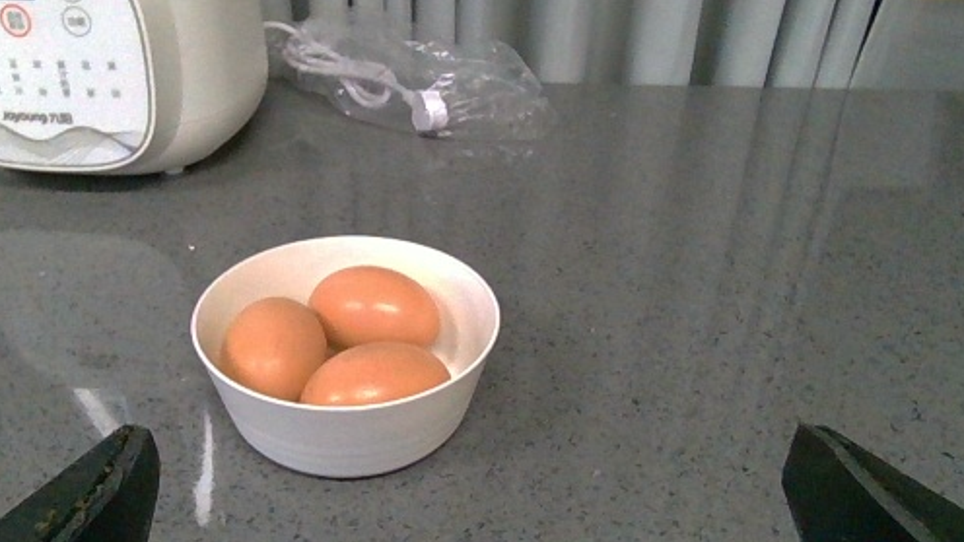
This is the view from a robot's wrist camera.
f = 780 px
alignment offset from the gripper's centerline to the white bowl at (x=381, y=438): left: 1.3 cm and down: 11.4 cm
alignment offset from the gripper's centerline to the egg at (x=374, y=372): left: 1.5 cm and down: 9.7 cm
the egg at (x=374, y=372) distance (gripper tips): 17.5 cm
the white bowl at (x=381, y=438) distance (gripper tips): 17.2 cm
